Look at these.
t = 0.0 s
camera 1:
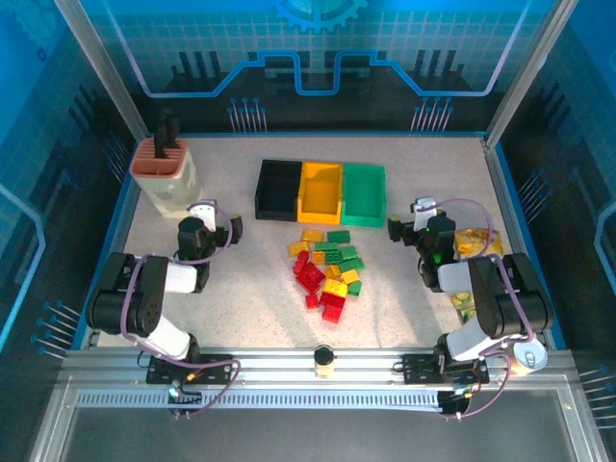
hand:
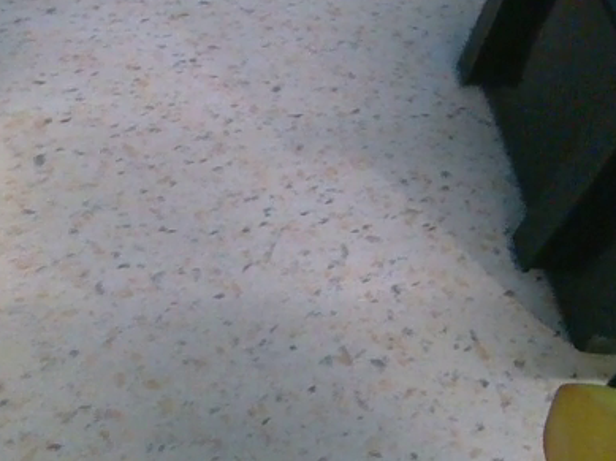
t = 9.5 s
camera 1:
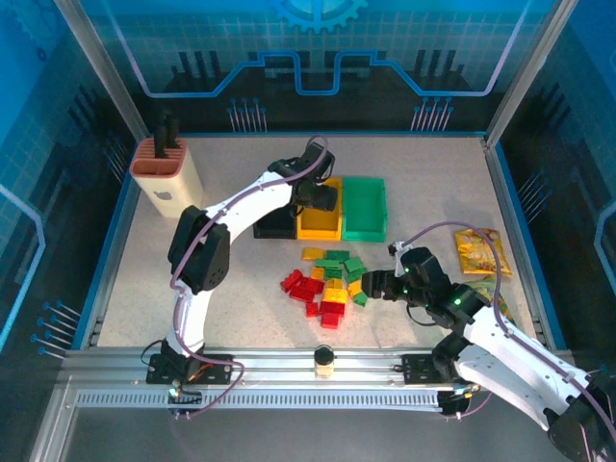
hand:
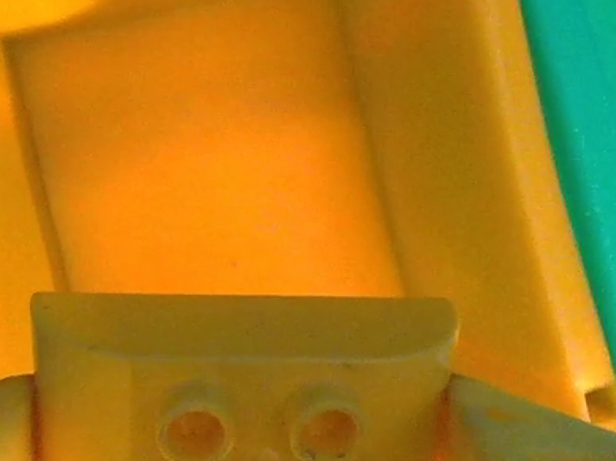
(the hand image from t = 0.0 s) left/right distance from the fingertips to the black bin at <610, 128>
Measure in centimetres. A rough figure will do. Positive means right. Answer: 10
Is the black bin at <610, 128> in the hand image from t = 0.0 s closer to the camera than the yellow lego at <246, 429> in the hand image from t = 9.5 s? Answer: No.
